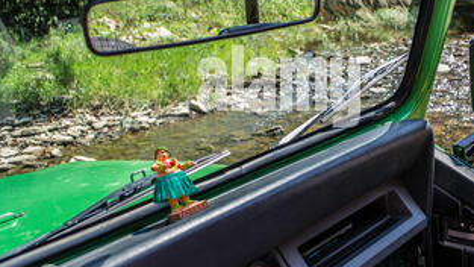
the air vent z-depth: 971 mm
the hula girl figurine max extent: 85 mm
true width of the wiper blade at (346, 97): 18 mm
